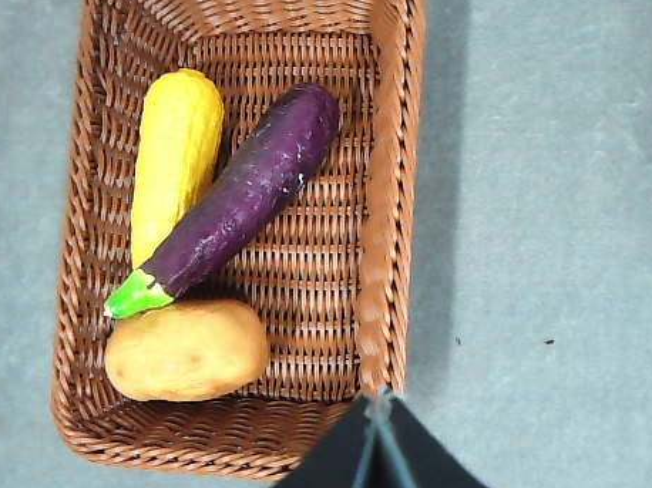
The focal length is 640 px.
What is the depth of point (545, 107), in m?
0.38
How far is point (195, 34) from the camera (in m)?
0.40
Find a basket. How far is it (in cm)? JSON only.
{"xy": [387, 160], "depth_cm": 33.5}
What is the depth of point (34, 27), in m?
0.44
